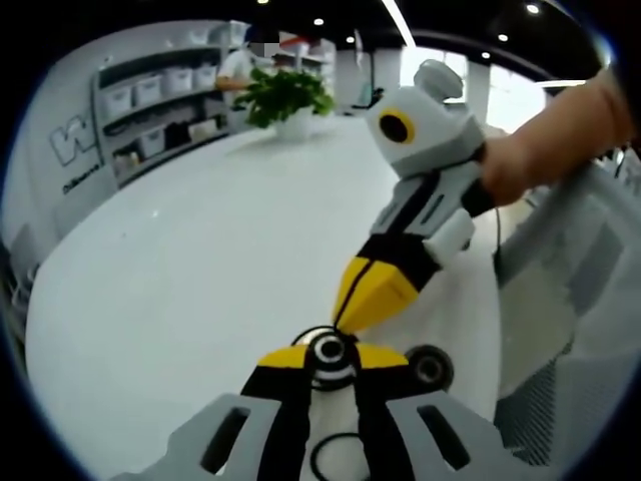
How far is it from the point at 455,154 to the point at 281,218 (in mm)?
231

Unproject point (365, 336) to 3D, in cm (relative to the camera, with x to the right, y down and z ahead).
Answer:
(2.9, 7.0, 15.5)

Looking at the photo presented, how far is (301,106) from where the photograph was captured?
2.035ft

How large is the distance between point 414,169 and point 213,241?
0.249m

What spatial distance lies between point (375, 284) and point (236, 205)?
0.964 feet

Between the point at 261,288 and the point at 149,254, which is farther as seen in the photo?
the point at 149,254

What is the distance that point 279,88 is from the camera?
0.556 m

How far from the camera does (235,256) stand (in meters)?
0.231

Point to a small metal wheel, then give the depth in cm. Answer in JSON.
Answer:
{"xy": [329, 351], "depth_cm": 12.1}

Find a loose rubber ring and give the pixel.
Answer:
(339,463)

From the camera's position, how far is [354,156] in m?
0.523

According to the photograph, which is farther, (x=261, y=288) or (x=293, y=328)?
(x=261, y=288)

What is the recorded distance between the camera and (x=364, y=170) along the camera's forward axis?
434 mm

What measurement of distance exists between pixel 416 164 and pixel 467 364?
0.162 meters

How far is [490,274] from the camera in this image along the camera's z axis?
0.640ft

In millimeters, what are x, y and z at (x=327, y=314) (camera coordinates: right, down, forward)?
(-1, 57, 172)

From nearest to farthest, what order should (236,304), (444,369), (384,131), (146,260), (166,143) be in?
(444,369) → (384,131) → (236,304) → (146,260) → (166,143)

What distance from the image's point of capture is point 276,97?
1.883 ft

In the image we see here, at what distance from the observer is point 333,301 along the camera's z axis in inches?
7.16
